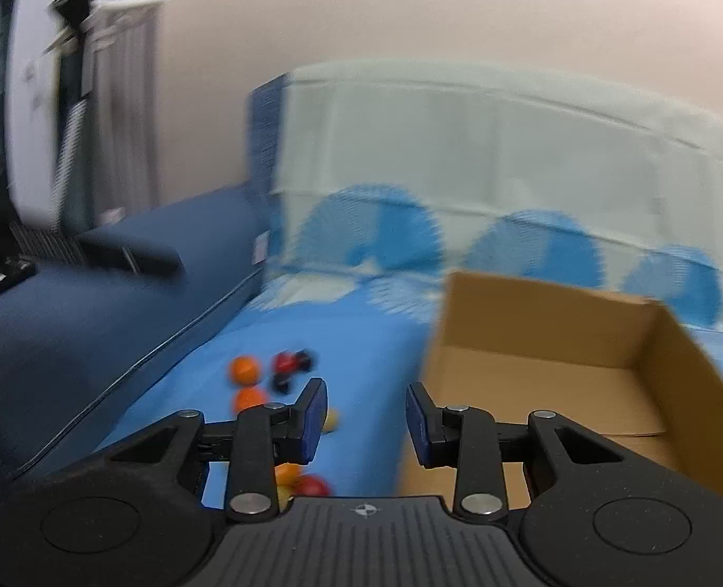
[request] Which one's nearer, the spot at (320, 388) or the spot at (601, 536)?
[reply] spot at (601, 536)
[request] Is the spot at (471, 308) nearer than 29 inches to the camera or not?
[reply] Yep
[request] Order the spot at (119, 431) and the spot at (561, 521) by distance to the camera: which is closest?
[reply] spot at (561, 521)
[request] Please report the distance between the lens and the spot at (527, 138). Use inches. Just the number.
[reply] 23.4
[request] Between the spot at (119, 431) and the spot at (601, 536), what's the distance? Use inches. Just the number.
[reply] 17.8
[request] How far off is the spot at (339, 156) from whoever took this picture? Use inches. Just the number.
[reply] 26.5
